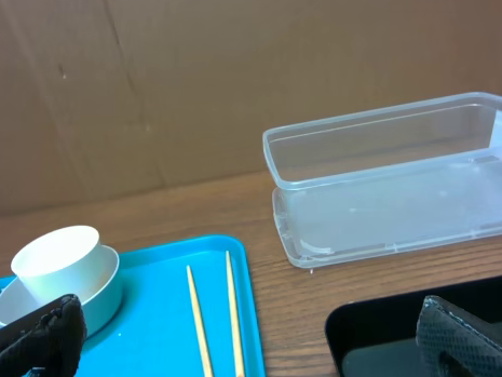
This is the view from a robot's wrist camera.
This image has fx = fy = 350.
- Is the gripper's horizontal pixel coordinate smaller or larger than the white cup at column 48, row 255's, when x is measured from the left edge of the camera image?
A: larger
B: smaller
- A
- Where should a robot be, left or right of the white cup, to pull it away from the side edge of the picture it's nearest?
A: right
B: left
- A
